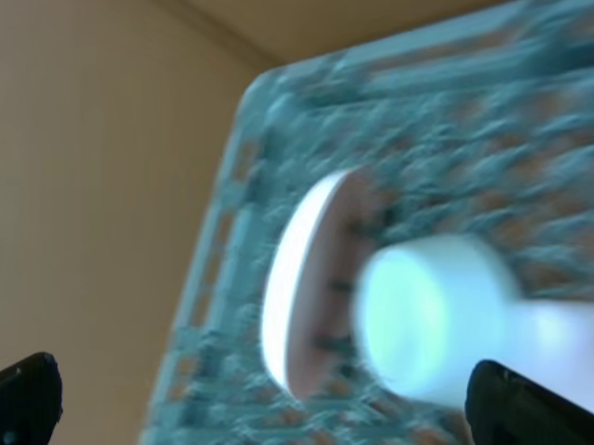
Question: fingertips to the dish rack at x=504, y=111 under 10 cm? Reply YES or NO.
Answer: NO

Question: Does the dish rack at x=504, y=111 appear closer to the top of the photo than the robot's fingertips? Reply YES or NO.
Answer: YES

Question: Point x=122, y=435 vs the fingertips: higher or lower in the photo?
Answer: lower

